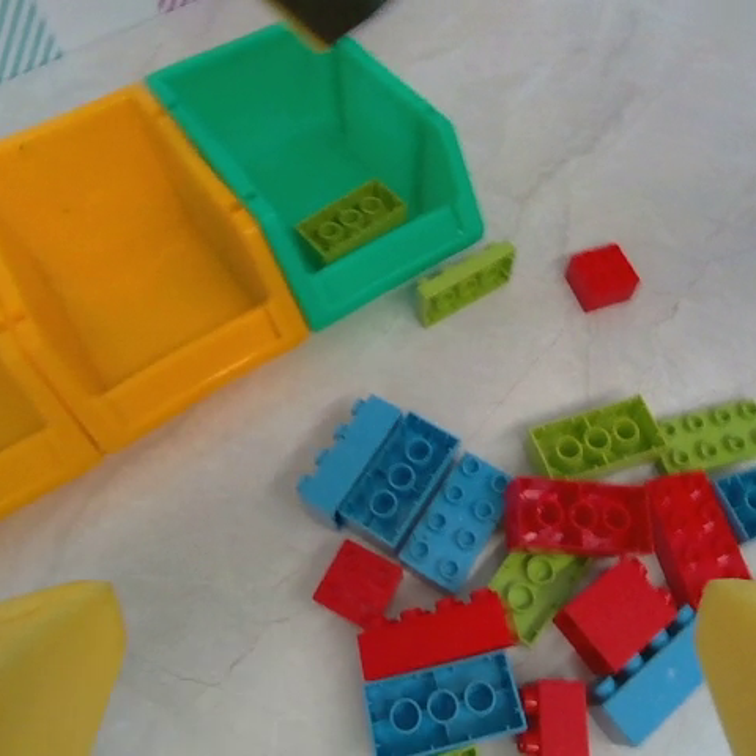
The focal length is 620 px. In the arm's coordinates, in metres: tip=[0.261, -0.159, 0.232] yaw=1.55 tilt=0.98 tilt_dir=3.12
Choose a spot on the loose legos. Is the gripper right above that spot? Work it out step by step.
Loose legos: pixel (537, 544)
Where the gripper would land: (408, 693)
Error right in the image ≈ 0.058 m
Error up in the image ≈ 0.058 m
Image right, in the arm's axes = (cos(yaw), sin(yaw)) = (cos(1.55), sin(1.55)) = (0.021, 1.000)
Image up, in the arm's axes = (-sin(yaw), cos(yaw)) = (-1.000, 0.021)
Move = error right × image right + error up × image up = 0.058 × (0.021, 1.000) + 0.058 × (-1.000, 0.021) = (-0.057, 0.059) m
Target = tip + move = (0.261, -0.159) + (-0.057, 0.059) = (0.204, -0.100) m
Distance to move = √((-0.057)² + 0.059²) = 0.082 m
Lined up (within 0.02 m)? 0.082 ≥ 0.02, so no
